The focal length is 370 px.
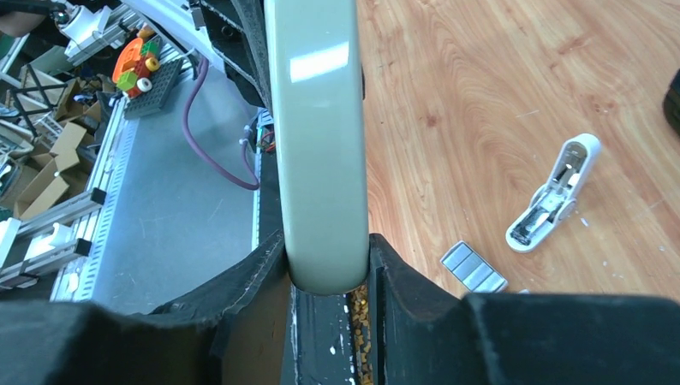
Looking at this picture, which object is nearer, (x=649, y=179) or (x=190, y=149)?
(x=649, y=179)

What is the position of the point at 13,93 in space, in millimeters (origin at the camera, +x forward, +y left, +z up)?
(2706, 2398, 726)

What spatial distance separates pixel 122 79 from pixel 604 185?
2.954ft

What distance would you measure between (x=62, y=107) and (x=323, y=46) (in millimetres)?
3356

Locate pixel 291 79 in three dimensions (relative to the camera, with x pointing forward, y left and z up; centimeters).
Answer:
(11.1, 1.4, 3.4)

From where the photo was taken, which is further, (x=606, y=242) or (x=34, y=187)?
(x=34, y=187)

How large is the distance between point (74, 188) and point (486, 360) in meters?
3.080

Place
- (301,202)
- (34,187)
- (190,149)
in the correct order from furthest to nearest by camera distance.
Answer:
(34,187) > (190,149) > (301,202)

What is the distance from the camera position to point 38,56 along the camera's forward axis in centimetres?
297.4

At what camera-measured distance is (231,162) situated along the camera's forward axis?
0.592 meters

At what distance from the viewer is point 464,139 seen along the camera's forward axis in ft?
1.344

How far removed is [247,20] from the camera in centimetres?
14.9

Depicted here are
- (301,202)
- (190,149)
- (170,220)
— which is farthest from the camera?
(190,149)

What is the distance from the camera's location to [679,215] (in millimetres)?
286

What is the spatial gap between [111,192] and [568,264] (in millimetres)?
777

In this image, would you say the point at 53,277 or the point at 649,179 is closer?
the point at 649,179

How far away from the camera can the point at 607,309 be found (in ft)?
0.107

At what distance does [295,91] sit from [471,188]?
12.15 inches

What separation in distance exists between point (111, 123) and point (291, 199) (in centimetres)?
94.7

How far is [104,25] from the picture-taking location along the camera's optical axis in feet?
3.874

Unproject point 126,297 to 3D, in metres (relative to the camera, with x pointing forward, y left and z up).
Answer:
(0.564, 0.329, -0.162)

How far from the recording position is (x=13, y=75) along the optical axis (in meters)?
3.000

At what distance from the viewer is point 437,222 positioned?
0.381m
